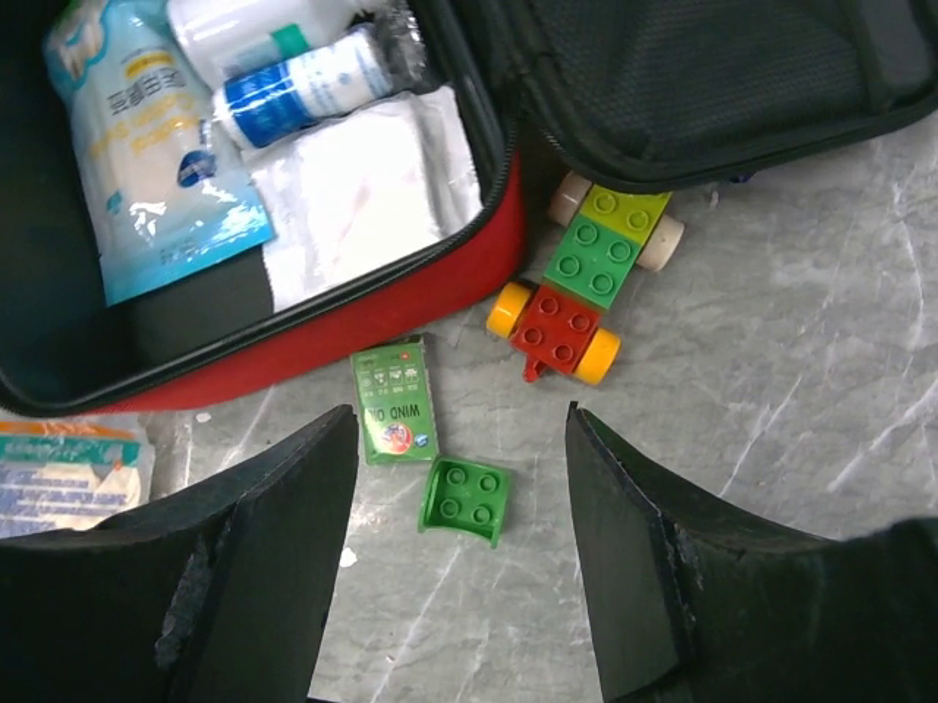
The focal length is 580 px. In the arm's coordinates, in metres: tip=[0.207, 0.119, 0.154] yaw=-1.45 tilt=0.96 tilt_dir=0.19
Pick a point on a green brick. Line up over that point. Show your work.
Green brick: pixel (594, 259)
Where the gripper would land: (500, 408)
Offset right in the image ≈ 0.044 m
Offset up in the image ≈ 0.066 m
Image right, in the arm's axes = (cos(yaw), sin(yaw)) = (cos(-1.45), sin(-1.45)) = (0.121, -0.993)
Image up, in the arm's axes = (-sin(yaw), cos(yaw)) = (0.993, 0.121)
Move = offset right · image right + offset up · image up = 0.044 · (0.121, -0.993) + 0.066 · (0.993, 0.121) = (0.071, -0.036) m
Target = tip + move = (0.207, 0.119) + (0.071, -0.036) = (0.278, 0.083) m
Length of the move = √(0.071² + (-0.036)²) = 0.080 m
Lined up already (within 0.02 m)? 0.080 ≥ 0.02, so no
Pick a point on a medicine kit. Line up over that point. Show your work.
Medicine kit: pixel (655, 95)
Where the gripper would land: (500, 408)
Offset right in the image ≈ 0.062 m
Offset up in the image ≈ 0.113 m
Image right, in the arm's axes = (cos(yaw), sin(yaw)) = (cos(-1.45), sin(-1.45)) = (0.121, -0.993)
Image up, in the arm's axes = (-sin(yaw), cos(yaw)) = (0.993, 0.121)
Move = offset right · image right + offset up · image up = 0.062 · (0.121, -0.993) + 0.113 · (0.993, 0.121) = (0.120, -0.048) m
Target = tip + move = (0.207, 0.119) + (0.120, -0.048) = (0.327, 0.071) m
Length of the move = √(0.120² + (-0.048)²) = 0.129 m
Lined up already (within 0.02 m)? 0.129 ≥ 0.02, so no
